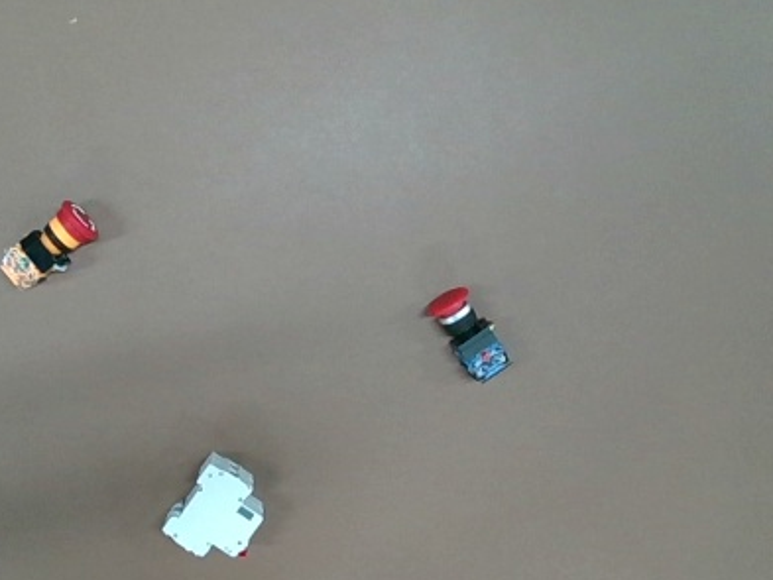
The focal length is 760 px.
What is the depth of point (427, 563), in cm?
69.7
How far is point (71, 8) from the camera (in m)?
0.607
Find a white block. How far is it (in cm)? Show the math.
Position in the image: (215, 510)
Edge pixels: (192, 553), (249, 470)
Size in the image = √((249 - 192)² + (553 - 470)²) = 101 px
Physical size ≈ 8.5 cm
Depth = focal length · physical size / size in the image = 760 · 8.5 / 101 = 64.0 cm
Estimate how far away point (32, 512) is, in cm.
67.2
